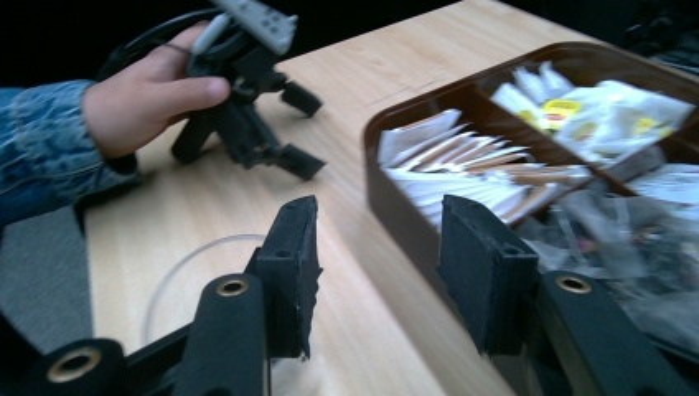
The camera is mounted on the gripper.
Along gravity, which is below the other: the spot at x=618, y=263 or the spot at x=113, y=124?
The spot at x=618, y=263 is lower.

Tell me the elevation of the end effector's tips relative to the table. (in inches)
The drop is 5.4 inches.

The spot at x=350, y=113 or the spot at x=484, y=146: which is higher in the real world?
It's the spot at x=484, y=146.

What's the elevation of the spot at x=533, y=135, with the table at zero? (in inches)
Its height is 1.9 inches.

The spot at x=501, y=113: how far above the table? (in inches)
It's 1.9 inches up.

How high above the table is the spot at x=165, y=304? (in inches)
Its height is 0.0 inches.

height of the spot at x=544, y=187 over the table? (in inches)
It's 2.1 inches up.

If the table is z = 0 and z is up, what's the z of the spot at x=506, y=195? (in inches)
Its height is 2.1 inches.

